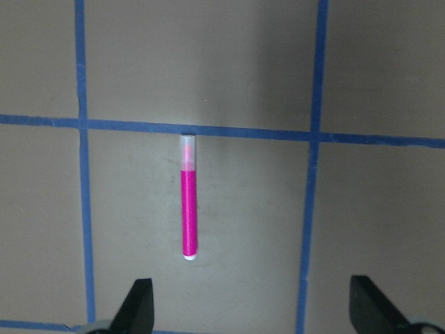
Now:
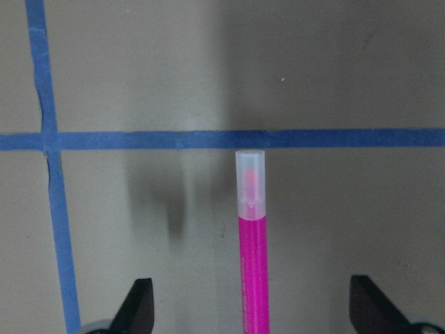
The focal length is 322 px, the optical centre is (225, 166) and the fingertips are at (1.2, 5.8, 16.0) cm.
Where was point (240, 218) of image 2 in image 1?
[181, 171]
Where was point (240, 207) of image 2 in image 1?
[181, 164]
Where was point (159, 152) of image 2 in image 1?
[140, 134]
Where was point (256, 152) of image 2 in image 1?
[190, 136]
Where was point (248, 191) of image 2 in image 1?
[185, 156]
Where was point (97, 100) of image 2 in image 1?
[110, 102]
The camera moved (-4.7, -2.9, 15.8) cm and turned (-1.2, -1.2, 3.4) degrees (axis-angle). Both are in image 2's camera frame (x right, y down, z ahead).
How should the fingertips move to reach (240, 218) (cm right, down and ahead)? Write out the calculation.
In image 1: (181, 171)
Lens distortion: small
Without the rotation = (181, 171) rotated by (1.2, 1.2, -3.4) degrees = (188, 167)
Parallax in x = 188 - 240 = -52 px
Pixels from centre = 188 - 225 = -37 px
Depth = (focal length * move right - pixels from centre * move ahead) / parallax = (322 * (-4.7) - (-37) * 15.8) / (-52) = (-1513.4 - (-584.6)) / (-52) = -928.8 / (-52) = 17.9 cm
Right of the camera = (x - centre x) * depth / focal length = (240 - 225) * 17.9 / 322 = 0.8 cm
Down from the camera = (y - centre y) * depth / focal length = (218 - 166) * 17.9 / 322 = 2.9 cm
From the fingertips = (right, down, depth) - fingertips = (0.8, 2.9, 17.9) - (1.2, 5.8, 16.0) = (-0.4, -2.9, 1.9) cm
Between the fingers? no
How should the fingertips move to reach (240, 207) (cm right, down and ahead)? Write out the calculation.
In image 1: (181, 164)
Lens distortion: small
Without the rotation = (181, 164) rotated by (1.2, 1.2, -3.4) degrees = (188, 160)
Parallax in x = 188 - 240 = -52 px
Pixels from centre = 188 - 225 = -37 px
Depth = (focal length * move right - pixels from centre * move ahead) / parallax = (322 * (-4.7) - (-37) * 15.8) / (-52) = (-1513.4 - (-584.6)) / (-52) = -928.8 / (-52) = 17.9 cm
Right of the camera = (x - centre x) * depth / focal length = (240 - 225) * 17.9 / 322 = 0.8 cm
Down from the camera = (y - centre y) * depth / focal length = (207 - 166) * 17.9 / 322 = 2.3 cm
From the fingertips = (right, down, depth) - fingertips = (0.8, 2.3, 17.9) - (1.2, 5.8, 16.0) = (-0.4, -3.5, 1.9) cm
Between the fingers? no
